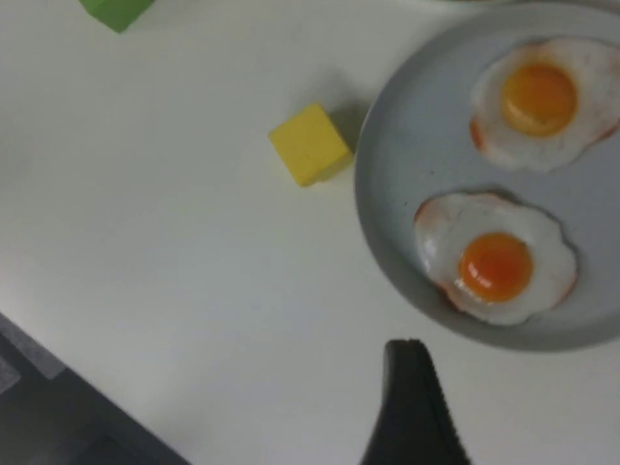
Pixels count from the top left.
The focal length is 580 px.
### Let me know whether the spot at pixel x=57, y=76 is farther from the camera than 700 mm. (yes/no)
no

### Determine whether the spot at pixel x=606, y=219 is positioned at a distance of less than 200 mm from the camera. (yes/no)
no

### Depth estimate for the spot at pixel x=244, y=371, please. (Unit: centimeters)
Close to 36.4 cm.

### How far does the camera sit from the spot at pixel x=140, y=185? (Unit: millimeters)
It's about 382 mm away.

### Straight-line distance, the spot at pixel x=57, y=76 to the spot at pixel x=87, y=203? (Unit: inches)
I get 3.5 in.

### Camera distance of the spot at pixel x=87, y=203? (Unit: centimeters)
39.0 cm, roughly.

